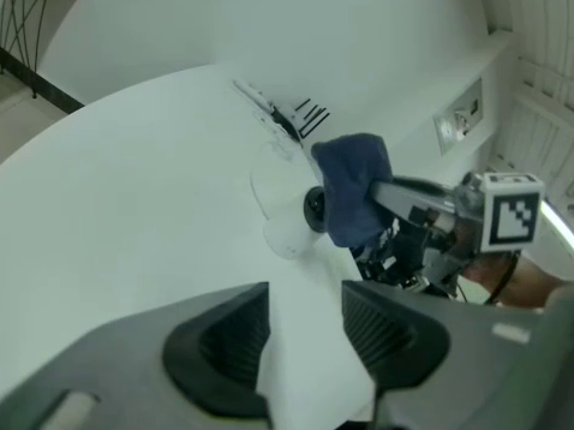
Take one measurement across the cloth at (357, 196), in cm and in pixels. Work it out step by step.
Physical span ≈ 15.2 cm
Edges: (346, 134), (367, 247)
Span in pixels = √((367 - 346)² + (247 - 134)²) = 115 px
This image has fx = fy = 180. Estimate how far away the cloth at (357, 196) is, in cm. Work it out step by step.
Depth = focal length × physical span / span in pixels = 180 × 15.2 / 115 = 23.8 cm
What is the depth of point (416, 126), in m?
1.038
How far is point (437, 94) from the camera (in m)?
0.977
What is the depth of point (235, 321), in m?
0.064
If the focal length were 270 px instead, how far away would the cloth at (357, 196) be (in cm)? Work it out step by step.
Depth = focal length × physical span / span in pixels = 270 × 15.2 / 115 = 35.7 cm
